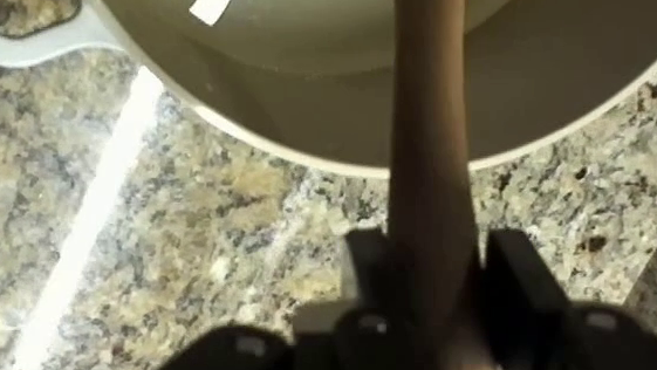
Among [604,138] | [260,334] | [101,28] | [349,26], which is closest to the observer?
[260,334]

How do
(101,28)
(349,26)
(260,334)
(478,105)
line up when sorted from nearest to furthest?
1. (260,334)
2. (101,28)
3. (478,105)
4. (349,26)

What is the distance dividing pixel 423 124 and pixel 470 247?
26mm

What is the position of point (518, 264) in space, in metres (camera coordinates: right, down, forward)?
(0.033, 0.014, 0.150)

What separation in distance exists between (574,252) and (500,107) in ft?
0.599

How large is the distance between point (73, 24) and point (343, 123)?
10.5 cm

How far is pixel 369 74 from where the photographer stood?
34.1 cm

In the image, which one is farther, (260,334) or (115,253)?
(115,253)

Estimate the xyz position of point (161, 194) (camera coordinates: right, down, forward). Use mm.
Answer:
(-71, 4, 359)

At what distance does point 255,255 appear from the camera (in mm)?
388

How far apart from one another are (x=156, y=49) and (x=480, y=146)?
0.362 ft

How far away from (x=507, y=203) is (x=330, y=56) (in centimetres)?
14.0

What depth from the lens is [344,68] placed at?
1.116 ft

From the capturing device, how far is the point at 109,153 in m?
0.345

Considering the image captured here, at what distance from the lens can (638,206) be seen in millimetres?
466

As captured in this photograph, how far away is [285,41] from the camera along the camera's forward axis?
1.100 feet

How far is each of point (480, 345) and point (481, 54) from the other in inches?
7.94

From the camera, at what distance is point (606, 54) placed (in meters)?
0.304

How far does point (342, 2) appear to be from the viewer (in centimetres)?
34.2

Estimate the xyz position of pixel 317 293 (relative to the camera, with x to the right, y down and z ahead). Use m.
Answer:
(-0.005, 0.052, 0.409)

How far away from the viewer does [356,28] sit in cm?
34.5

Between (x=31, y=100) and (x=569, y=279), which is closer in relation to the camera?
(x=31, y=100)

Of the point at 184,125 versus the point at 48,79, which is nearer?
the point at 48,79
